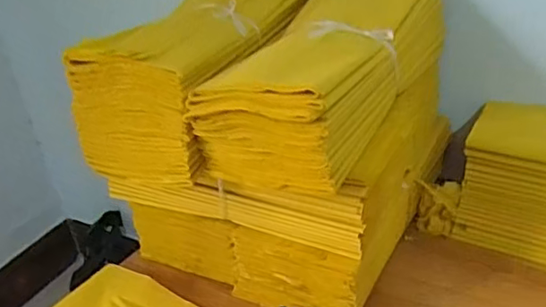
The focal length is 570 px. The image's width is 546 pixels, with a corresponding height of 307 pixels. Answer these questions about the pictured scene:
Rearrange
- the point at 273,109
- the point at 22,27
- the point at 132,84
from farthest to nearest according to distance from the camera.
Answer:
the point at 22,27, the point at 132,84, the point at 273,109

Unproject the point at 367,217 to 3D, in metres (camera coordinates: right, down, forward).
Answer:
(0.088, 0.059, 0.534)

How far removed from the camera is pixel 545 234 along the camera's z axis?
0.64 m

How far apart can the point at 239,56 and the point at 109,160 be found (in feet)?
0.58

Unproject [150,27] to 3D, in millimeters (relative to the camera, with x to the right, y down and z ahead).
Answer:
(-128, -132, 606)

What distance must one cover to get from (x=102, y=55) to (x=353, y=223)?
28.3 centimetres

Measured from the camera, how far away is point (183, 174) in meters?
0.55

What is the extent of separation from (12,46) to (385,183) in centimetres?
94.1

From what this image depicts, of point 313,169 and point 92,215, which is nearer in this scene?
point 313,169

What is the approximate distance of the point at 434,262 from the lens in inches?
25.68

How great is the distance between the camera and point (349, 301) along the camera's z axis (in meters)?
0.56

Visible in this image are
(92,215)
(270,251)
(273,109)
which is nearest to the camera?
(273,109)

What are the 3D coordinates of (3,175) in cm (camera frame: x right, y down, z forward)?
(-57.6, 4.8, 121.1)

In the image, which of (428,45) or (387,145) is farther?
(428,45)

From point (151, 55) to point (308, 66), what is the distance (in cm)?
14.5

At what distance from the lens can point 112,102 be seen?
559 mm

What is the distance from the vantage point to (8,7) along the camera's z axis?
3.864ft

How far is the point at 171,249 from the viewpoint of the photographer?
0.67 m

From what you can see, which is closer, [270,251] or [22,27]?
[270,251]

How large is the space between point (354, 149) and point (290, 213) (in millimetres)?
93

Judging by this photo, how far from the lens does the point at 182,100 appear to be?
52.5 cm

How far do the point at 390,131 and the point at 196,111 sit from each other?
18.9 centimetres

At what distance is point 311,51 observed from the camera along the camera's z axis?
1.782 feet
